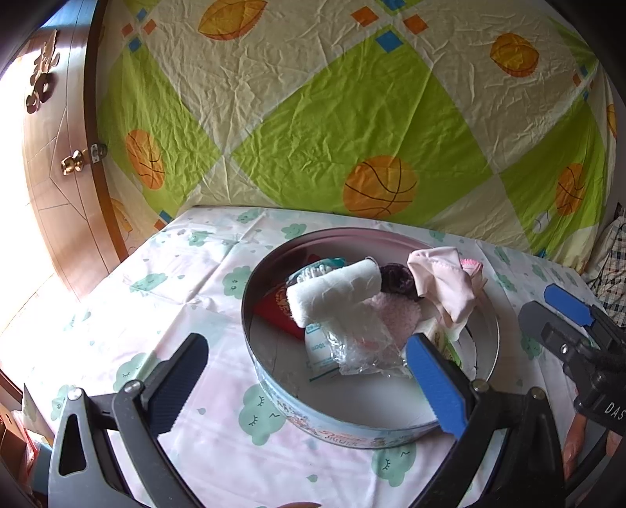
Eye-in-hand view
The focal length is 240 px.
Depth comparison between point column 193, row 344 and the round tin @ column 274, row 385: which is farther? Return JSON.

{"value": "round tin @ column 274, row 385"}

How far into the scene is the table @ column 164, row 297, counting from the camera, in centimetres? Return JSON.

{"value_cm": 29.4}

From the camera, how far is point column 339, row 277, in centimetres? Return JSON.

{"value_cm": 18.8}

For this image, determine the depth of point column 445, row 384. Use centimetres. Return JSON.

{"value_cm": 6.9}

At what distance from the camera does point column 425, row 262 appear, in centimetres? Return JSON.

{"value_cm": 19.1}

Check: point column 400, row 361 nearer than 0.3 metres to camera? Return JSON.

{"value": true}

